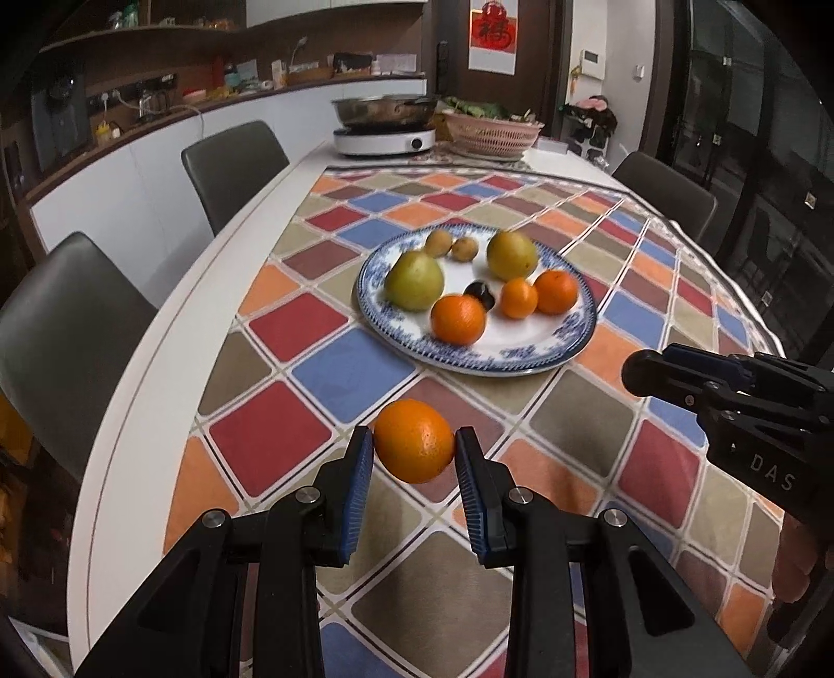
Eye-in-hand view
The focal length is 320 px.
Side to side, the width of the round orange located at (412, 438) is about 3.1 centimeters.
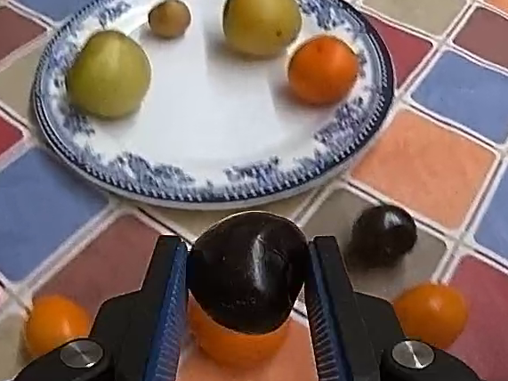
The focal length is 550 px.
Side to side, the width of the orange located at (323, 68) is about 3.8 centimeters.
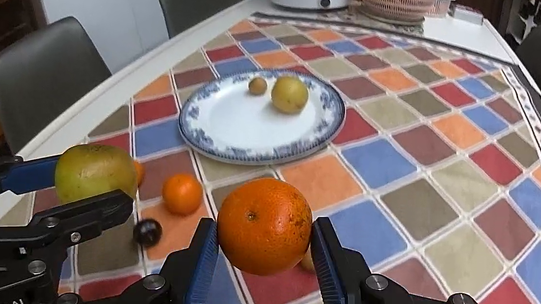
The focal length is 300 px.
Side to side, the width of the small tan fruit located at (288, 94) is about 4.7 centimeters.
